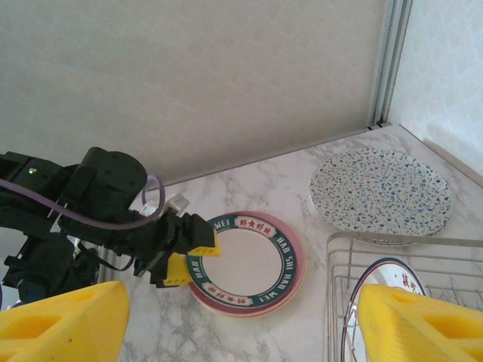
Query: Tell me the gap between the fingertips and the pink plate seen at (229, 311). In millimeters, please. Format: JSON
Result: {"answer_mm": 361}
